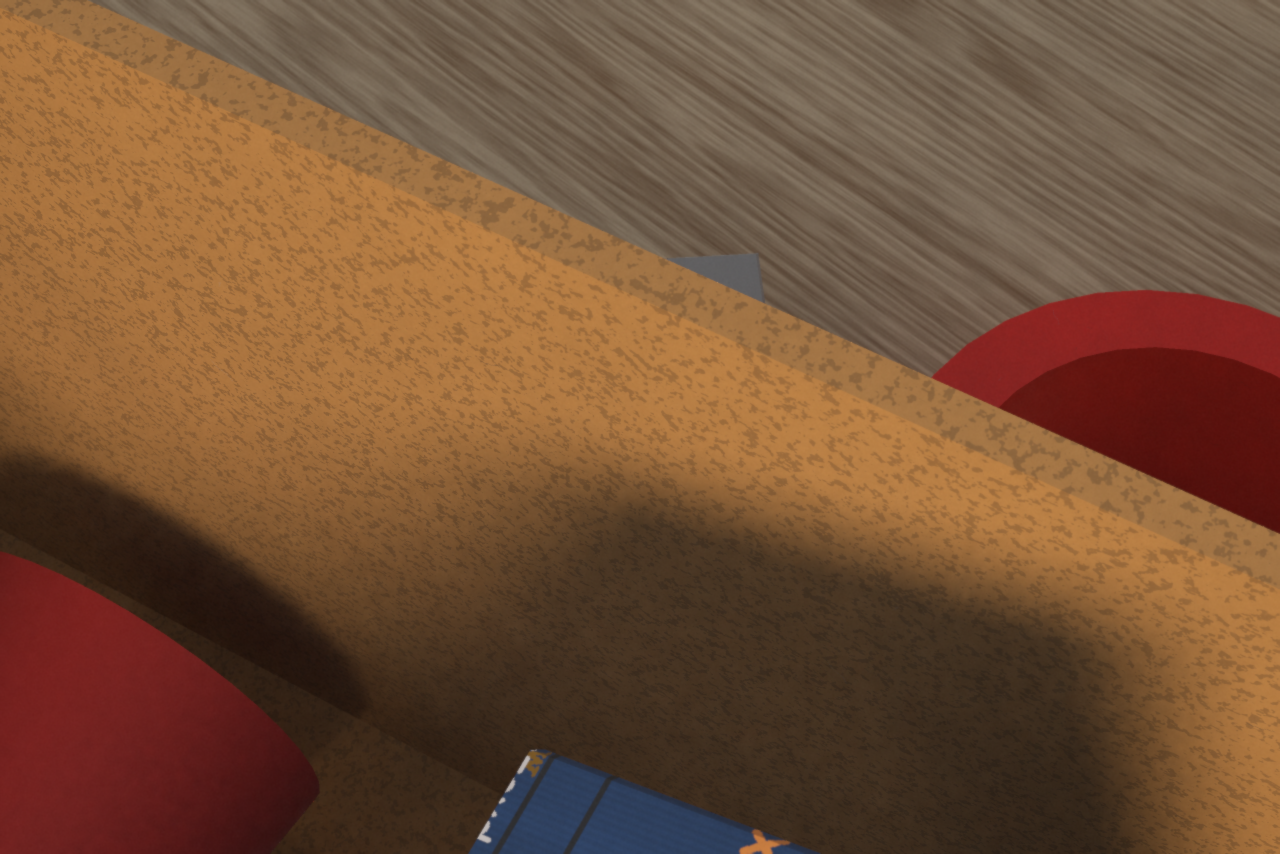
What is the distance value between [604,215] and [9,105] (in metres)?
0.19

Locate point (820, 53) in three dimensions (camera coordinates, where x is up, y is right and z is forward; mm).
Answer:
(82, 39, 417)

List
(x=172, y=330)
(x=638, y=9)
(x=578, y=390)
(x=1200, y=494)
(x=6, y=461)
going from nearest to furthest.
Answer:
(x=578, y=390), (x=172, y=330), (x=6, y=461), (x=1200, y=494), (x=638, y=9)

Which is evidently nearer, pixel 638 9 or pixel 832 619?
pixel 832 619

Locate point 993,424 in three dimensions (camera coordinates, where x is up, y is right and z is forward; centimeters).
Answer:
(0.0, 3.2, 17.2)

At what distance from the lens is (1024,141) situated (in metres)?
0.41

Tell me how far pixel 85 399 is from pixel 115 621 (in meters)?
0.03

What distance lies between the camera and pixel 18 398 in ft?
0.94

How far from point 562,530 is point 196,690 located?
0.07m

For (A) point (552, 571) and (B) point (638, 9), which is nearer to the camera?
(A) point (552, 571)

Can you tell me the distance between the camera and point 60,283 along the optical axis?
24.4 cm

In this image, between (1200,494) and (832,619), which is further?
(1200,494)

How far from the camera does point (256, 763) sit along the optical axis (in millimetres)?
278

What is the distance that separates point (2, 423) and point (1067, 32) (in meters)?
0.24

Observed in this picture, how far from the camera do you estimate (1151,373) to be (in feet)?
1.08

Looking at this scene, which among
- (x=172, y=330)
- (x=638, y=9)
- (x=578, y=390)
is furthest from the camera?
(x=638, y=9)

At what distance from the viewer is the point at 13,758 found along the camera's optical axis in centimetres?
26.2

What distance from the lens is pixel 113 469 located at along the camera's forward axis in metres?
0.29

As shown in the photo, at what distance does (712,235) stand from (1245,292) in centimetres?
10.9

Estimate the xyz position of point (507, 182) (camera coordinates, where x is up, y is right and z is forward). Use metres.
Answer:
(0.051, -0.028, 0.397)

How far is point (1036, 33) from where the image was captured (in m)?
0.42

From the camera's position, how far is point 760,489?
0.642 ft

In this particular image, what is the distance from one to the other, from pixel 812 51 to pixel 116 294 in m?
0.22
